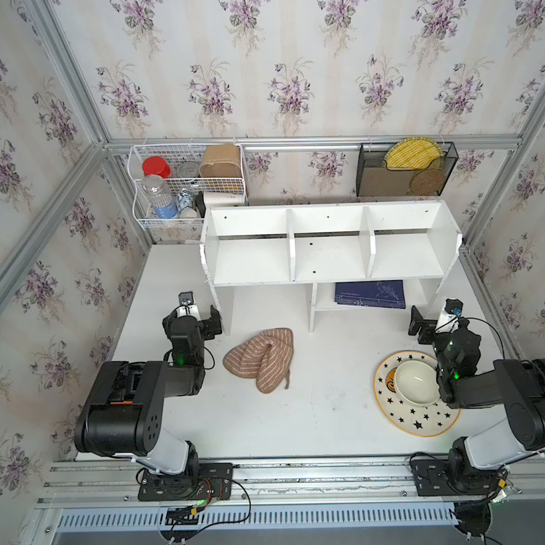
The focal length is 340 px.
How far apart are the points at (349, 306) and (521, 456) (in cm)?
47.5
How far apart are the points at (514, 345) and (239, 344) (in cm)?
82.6
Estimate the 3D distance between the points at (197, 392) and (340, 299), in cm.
41.5
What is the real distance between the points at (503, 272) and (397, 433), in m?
0.65
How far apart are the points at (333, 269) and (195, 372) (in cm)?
39.1
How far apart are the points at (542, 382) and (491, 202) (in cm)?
76.5
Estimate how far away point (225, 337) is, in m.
0.98
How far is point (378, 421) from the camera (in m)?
0.83
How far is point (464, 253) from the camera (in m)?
1.24
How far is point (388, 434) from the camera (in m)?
0.81
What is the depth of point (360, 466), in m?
0.78
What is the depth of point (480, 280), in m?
1.17
